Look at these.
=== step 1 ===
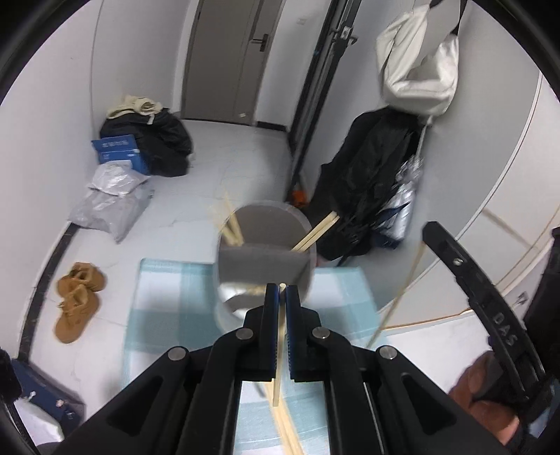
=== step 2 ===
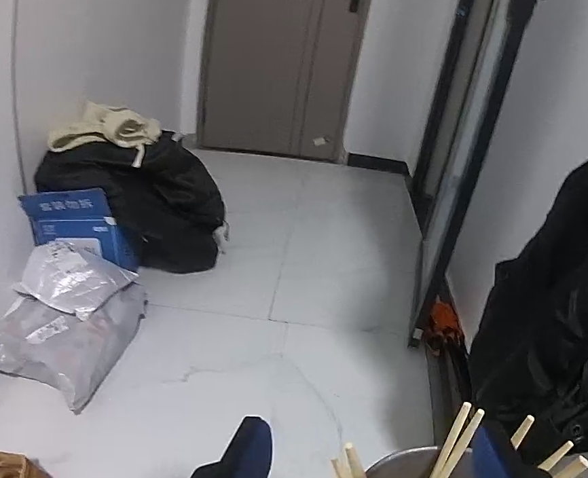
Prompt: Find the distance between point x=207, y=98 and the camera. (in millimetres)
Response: 2348 millimeters

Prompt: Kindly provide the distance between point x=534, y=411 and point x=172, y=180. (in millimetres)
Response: 1047 millimeters

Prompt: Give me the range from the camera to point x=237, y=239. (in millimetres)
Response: 1561 millimeters

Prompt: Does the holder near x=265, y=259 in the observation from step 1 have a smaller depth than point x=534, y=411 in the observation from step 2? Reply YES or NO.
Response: YES

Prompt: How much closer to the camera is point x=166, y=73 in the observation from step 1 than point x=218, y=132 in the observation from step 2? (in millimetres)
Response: 1064 millimeters

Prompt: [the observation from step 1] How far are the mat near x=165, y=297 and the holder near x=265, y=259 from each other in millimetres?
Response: 195 millimeters

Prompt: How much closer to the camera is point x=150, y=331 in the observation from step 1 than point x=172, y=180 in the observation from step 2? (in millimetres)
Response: 896 millimeters

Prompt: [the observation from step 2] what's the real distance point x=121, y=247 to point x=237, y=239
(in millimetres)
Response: 513 millimeters

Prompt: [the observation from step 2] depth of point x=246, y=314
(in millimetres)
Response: 1191 millimeters

